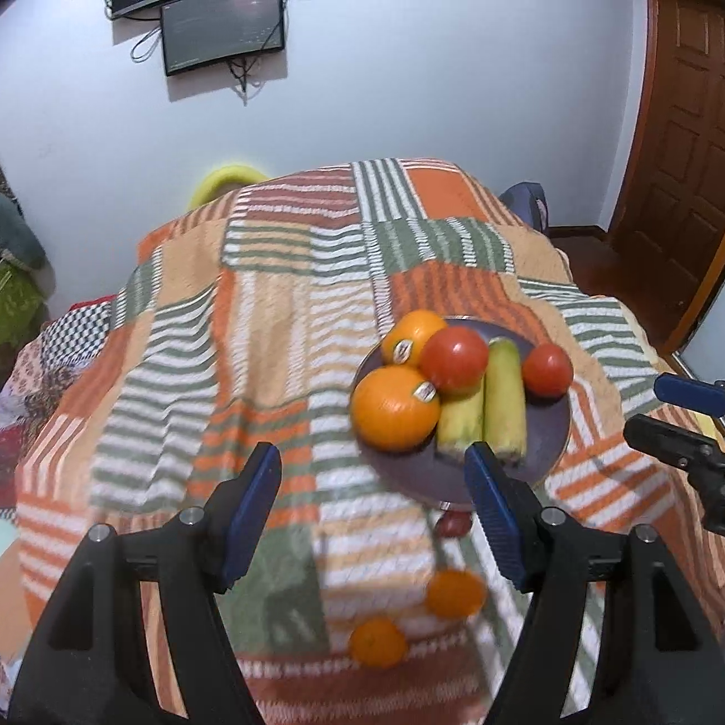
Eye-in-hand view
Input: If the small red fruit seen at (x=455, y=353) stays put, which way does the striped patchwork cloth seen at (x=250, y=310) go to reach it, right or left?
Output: right
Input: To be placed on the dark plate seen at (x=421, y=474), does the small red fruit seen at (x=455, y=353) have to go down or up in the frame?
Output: down
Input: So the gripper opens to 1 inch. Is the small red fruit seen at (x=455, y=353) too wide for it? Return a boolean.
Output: true
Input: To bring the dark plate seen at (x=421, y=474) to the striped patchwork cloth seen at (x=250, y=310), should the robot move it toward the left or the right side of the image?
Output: left
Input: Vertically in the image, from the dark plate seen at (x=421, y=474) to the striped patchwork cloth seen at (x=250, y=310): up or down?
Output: up
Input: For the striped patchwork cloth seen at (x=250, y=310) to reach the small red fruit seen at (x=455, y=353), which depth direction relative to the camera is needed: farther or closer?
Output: closer
